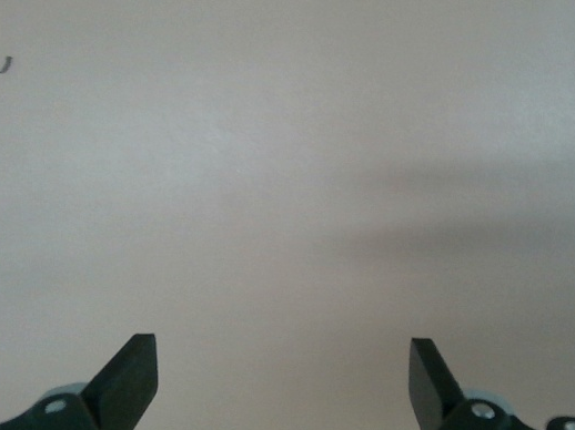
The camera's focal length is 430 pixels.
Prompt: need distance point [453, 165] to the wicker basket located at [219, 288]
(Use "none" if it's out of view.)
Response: none

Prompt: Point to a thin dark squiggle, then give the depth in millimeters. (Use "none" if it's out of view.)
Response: [8, 64], 585 millimetres

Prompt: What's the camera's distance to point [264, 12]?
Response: 550 millimetres

